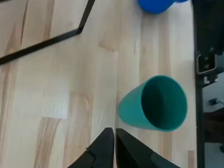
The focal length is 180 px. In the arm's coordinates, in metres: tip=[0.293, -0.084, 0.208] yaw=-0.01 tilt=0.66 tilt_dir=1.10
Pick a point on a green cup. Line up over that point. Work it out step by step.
Green cup: at (154, 104)
Going straight down, the gripper lands at: (62, 142)
Error right in the picture: about 0.151 m
Error up in the picture: about 0.066 m
Picture right, in the arm's axes = (cos(yaw), sin(yaw)) = (cos(-0.01), sin(-0.01)) = (1.000, -0.010)
Picture up, in the arm's axes = (-sin(yaw), cos(yaw)) = (0.010, 1.000)
Move = error right * picture right + error up * picture up = 0.151 * (1.000, -0.010) + 0.066 * (0.010, 1.000) = (0.152, 0.064) m
Goal = tip + move = (0.293, -0.084) + (0.152, 0.064) = (0.445, -0.020) m
Length of the move = sqrt(0.152^2 + 0.064^2) = 0.165 m
Lined up before the move (within 0.02 m)? 0.165 >= 0.02, so no
